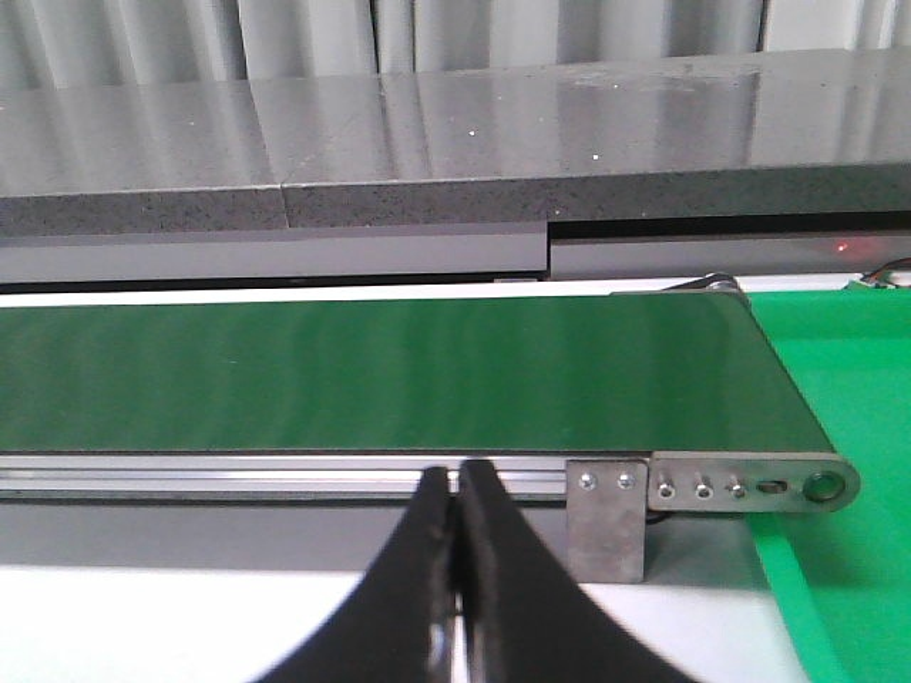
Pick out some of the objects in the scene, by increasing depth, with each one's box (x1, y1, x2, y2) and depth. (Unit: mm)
metal bracket: [567, 457, 649, 583]; 300 mm
green sheet: [750, 290, 911, 683]; 311 mm
dark green panel: [0, 292, 831, 451]; 347 mm

